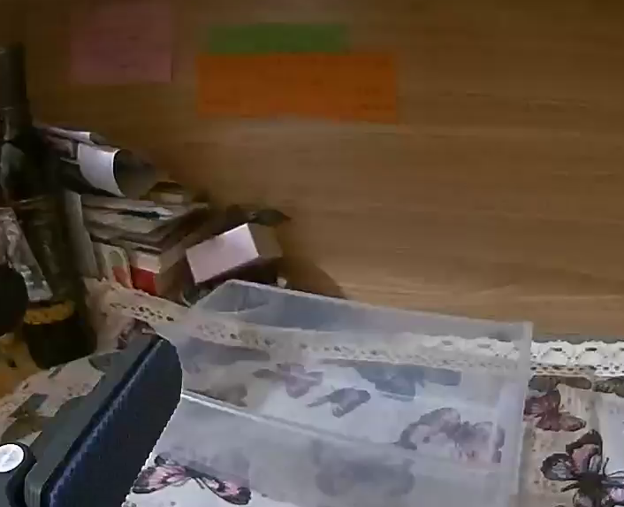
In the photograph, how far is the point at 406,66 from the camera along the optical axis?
46.5 cm

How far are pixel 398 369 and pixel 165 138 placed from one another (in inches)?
13.21

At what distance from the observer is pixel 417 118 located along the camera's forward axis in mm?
479

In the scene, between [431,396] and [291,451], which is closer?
[291,451]

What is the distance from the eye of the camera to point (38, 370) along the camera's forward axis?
47.4cm

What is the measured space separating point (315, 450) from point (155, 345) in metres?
0.214

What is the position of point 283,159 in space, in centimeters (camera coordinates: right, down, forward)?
(-2.9, -9.1, 53.3)

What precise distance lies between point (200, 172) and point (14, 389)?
0.960 ft

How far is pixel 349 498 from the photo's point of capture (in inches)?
11.97

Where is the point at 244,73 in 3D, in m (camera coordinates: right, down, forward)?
(-0.070, -0.173, 0.513)

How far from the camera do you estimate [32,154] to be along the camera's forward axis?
423 mm

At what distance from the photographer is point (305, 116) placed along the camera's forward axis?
1.675 feet

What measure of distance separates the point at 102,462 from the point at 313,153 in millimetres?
461

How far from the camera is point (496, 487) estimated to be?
0.256 m

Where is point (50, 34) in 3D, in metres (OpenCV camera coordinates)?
(-0.324, -0.245, 0.564)

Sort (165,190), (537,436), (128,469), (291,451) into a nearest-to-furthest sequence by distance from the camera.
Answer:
(128,469) → (291,451) → (537,436) → (165,190)

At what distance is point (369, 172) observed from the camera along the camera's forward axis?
0.512 m

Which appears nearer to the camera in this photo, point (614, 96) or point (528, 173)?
point (614, 96)

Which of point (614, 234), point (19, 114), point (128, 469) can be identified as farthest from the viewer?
point (614, 234)

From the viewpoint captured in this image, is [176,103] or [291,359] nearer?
[291,359]

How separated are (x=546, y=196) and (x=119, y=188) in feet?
1.308

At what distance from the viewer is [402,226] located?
521 millimetres

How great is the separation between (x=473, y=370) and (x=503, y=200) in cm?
16.0
